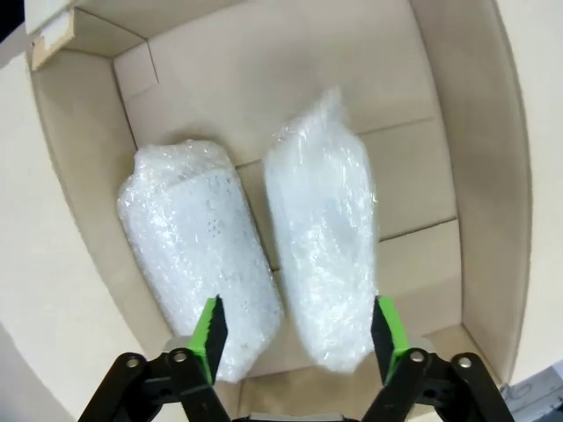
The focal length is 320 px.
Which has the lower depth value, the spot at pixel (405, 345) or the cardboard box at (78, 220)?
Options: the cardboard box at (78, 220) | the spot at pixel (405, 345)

the spot at pixel (405, 345)

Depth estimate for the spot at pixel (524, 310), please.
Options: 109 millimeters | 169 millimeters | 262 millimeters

169 millimeters

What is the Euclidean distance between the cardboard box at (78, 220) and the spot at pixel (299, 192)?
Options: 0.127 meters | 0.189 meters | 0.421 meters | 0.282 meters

0.127 meters

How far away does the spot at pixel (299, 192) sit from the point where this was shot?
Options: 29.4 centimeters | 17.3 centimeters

17.3 centimeters

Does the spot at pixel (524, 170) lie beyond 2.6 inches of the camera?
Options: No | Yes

Yes

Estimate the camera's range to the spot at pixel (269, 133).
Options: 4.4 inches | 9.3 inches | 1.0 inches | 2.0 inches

9.3 inches

